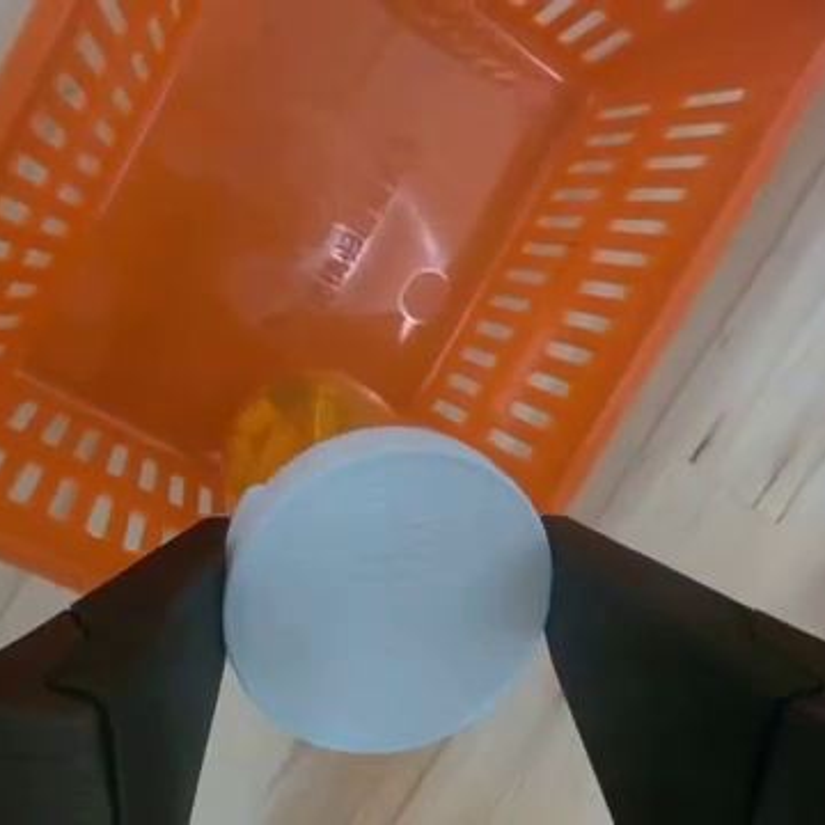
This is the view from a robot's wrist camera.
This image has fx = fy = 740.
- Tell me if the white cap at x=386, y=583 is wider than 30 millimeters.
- Yes.
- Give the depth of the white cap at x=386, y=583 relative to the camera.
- 9.4 centimeters.
